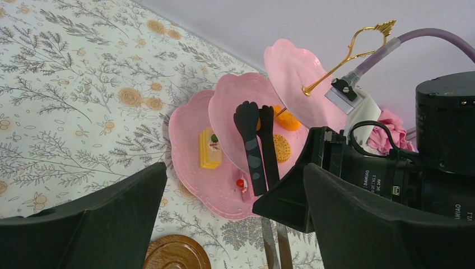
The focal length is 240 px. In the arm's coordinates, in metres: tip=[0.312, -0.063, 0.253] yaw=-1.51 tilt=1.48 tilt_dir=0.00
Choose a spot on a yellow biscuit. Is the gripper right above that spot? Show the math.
Yellow biscuit: at (281, 143)
Going straight down, the gripper lands at: (142, 237)
Offset right in the picture ≈ 0.158 m
Offset up in the picture ≈ 0.138 m
Picture right, in the arm's axes = (cos(yaw), sin(yaw)) = (cos(-1.51), sin(-1.51)) = (0.061, -0.998)
Picture up, in the arm's axes = (-sin(yaw), cos(yaw)) = (0.998, 0.061)
Move = offset right * picture right + offset up * picture up = 0.158 * (0.061, -0.998) + 0.138 * (0.998, 0.061) = (0.147, -0.149) m
Goal = tip + move = (0.312, -0.063) + (0.147, -0.149) = (0.459, -0.212) m
Length of the move = sqrt(0.147^2 + (-0.149)^2) = 0.209 m
Lined up (within 0.02 m)? 0.209 >= 0.02, so no
